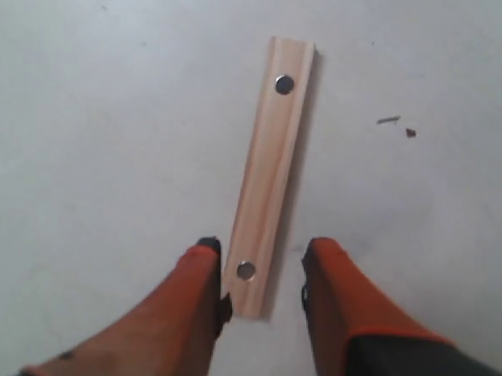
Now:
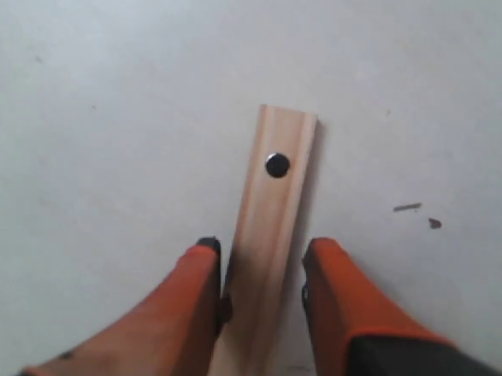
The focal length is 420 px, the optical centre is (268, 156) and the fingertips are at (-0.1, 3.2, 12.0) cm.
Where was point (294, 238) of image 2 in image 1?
[296, 150]
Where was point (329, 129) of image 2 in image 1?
[325, 58]
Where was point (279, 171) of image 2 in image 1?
[285, 88]
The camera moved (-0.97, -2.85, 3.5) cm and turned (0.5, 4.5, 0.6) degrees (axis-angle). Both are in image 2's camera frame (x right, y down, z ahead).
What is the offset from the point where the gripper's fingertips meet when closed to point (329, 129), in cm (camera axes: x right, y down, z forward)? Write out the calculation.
Same point in image 1: (325, 58)
Lens distortion: small
Without the rotation = (325, 58) rotated by (-0.5, -4.5, -0.6) degrees = (291, 62)
Parallax in y = 62 - 129 = -67 px
Pixels from centre = 62 - 156 = -94 px
Depth = (focal length × move down - pixels from centre × move ahead) / parallax = (420 × (-2.85) - (-94) × 3.5) / (-67) = (-1197 - (-329)) / (-67) = -868 / (-67) = 13.0 cm
Right of the camera = (x - centre x) × depth / focal length = (329 - 268) × 13.0 / 420 = 1.9 cm
Down from the camera = (y - centre y) × depth / focal length = (129 - 156) × 13.0 / 420 = -0.8 cm
Offset = (right, down, depth) - fingertips = (1.9, -0.8, 13.0) - (-0.1, 3.2, 12.0) = (2.0, -4.0, 1.0) cm
Between the fingers? no
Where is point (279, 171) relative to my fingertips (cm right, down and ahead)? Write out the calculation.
Same point in image 1: (285, 88)
Lens distortion: small
Without the rotation = (285, 88) rotated by (-0.5, -4.5, -0.6) degrees = (251, 92)
Parallax in y = 92 - 171 = -79 px
Pixels from centre = 92 - 156 = -64 px
Depth = (focal length × move down - pixels from centre × move ahead) / parallax = (420 × (-2.85) - (-64) × 3.5) / (-79) = (-1197 - (-224)) / (-79) = -973 / (-79) = 12.3 cm
Right of the camera = (x - centre x) × depth / focal length = (279 - 268) × 12.3 / 420 = 0.3 cm
Down from the camera = (y - centre y) × depth / focal length = (171 - 156) × 12.3 / 420 = 0.4 cm
Offset = (right, down, depth) - fingertips = (0.3, 0.4, 12.3) - (-0.1, 3.2, 12.0) = (0.4, -2.8, 0.3) cm
Between the fingers? no
